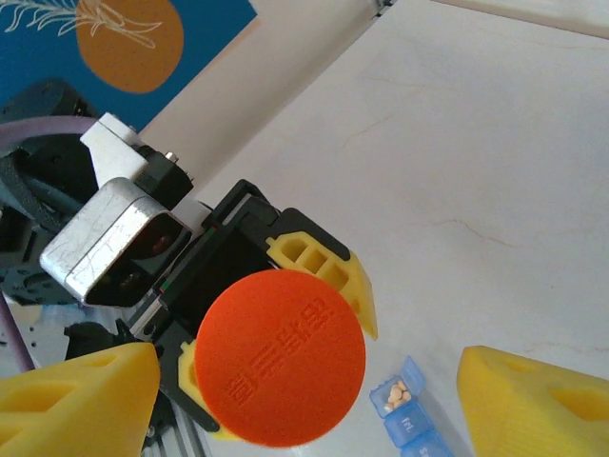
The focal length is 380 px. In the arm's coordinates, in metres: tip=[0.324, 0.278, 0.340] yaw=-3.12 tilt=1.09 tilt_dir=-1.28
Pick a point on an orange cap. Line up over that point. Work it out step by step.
Orange cap: at (280, 349)
Going straight down, the gripper lands at: (321, 368)
Error right in the image ~ -0.010 m
Error up in the image ~ 0.005 m
Image right, in the arm's axes = (cos(yaw), sin(yaw)) = (cos(-3.12), sin(-3.12)) = (-1.000, -0.022)
Image up, in the arm's axes = (-sin(yaw), cos(yaw)) = (0.022, -1.000)
Move = error right * image right + error up * image up = -0.010 * (-1.000, -0.022) + 0.005 * (0.022, -1.000) = (0.010, -0.005) m
New position = tip + move = (0.324, 0.278) + (0.010, -0.005) = (0.334, 0.273) m
Distance to move = sqrt(0.010**2 + (-0.005)**2) = 0.011 m
Lined up to begin with (within 0.02 m)? 0.011 < 0.02, so yes
